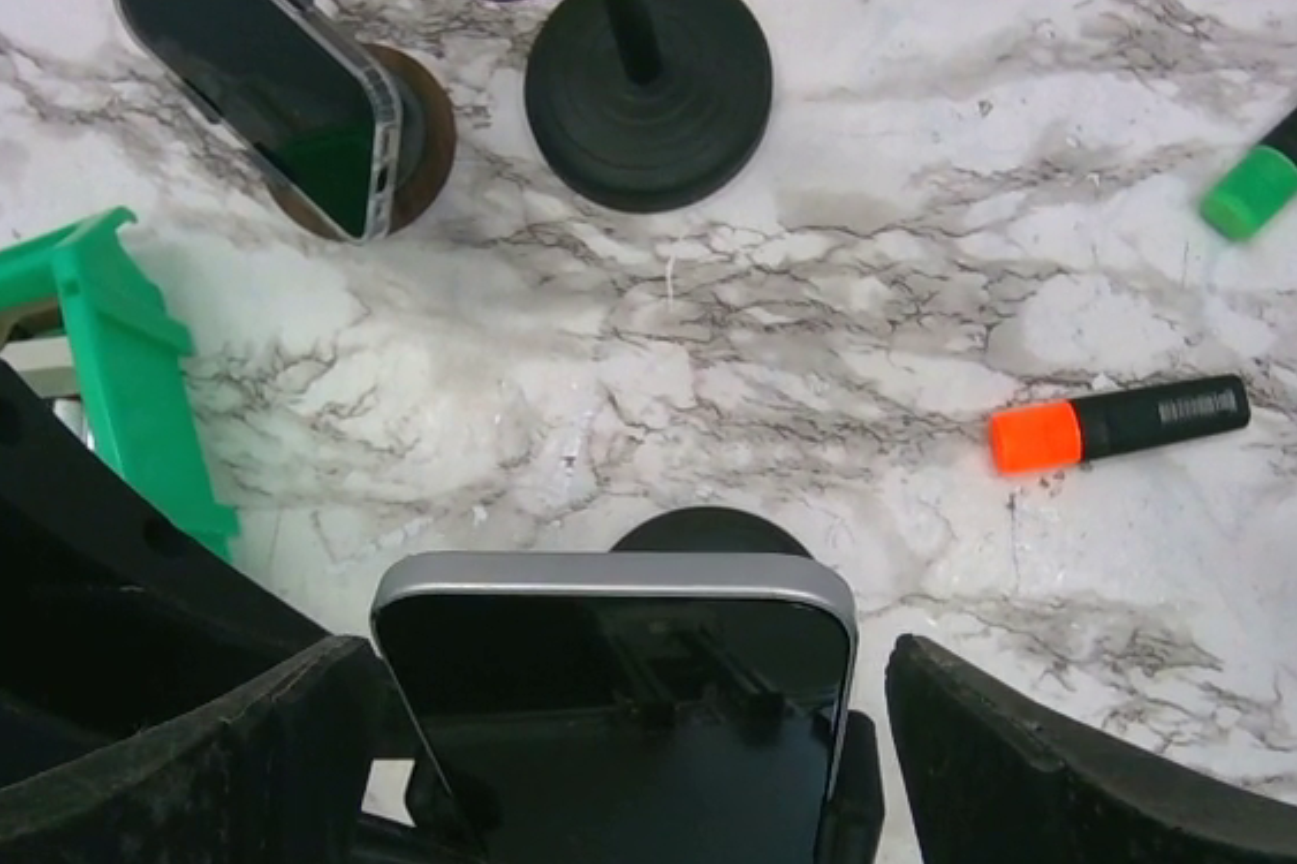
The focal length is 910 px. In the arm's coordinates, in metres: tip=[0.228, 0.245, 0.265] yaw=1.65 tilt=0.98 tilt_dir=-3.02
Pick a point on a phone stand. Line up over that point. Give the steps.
Phone stand: at (648, 86)
Spot straight below the gripper: (628, 661)
Gap right in the image ≈ -0.015 m, ignoring height (the point only appears right of the landing spot because of the viewpoint)
Gap up in the image ≈ 0.246 m
Image right, in the arm's axes = (cos(yaw), sin(yaw)) = (cos(1.65), sin(1.65)) = (-0.079, 0.997)
Image up, in the arm's axes = (-sin(yaw), cos(yaw)) = (-0.997, -0.079)
Move = gap right * image right + gap up * image up = -0.015 * (-0.079, 0.997) + 0.246 * (-0.997, -0.079) = (-0.244, -0.034) m
Goal = tip + move = (0.228, 0.245) + (-0.244, -0.034) = (-0.016, 0.211) m
Distance to move = sqrt((-0.244)^2 + (-0.034)^2) = 0.246 m
Lined up before the move (within 0.02 m)? 0.246 >= 0.02, so no
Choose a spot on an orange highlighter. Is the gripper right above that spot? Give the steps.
Orange highlighter: at (1134, 420)
Spot straight below the gripper: (628, 661)
Gap right in the image ≈ 0.184 m
Gap up in the image ≈ 0.092 m
Image right, in the arm's axes = (cos(yaw), sin(yaw)) = (cos(1.65), sin(1.65)) = (-0.079, 0.997)
Image up, in the arm's axes = (-sin(yaw), cos(yaw)) = (-0.997, -0.079)
Move = gap right * image right + gap up * image up = 0.184 * (-0.079, 0.997) + 0.092 * (-0.997, -0.079) = (-0.106, 0.176) m
Goal = tip + move = (0.228, 0.245) + (-0.106, 0.176) = (0.122, 0.421) m
Distance to move = sqrt((-0.106)^2 + 0.176^2) = 0.205 m
Lined up (within 0.02 m)? 0.205 >= 0.02, so no
